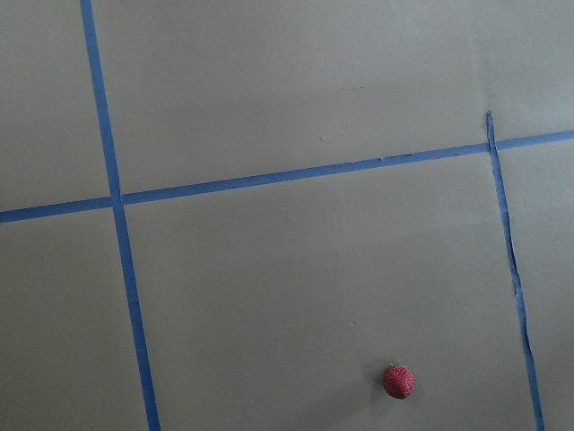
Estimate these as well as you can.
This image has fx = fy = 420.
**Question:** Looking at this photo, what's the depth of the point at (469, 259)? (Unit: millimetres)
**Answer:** 454 millimetres

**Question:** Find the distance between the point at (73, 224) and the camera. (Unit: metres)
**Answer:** 0.379 metres

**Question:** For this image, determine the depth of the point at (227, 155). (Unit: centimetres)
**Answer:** 40.9 centimetres

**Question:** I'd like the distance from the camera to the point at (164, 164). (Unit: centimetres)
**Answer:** 39.7 centimetres

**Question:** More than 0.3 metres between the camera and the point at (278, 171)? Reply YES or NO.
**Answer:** YES

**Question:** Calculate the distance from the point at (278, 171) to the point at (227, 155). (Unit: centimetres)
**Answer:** 5.3 centimetres

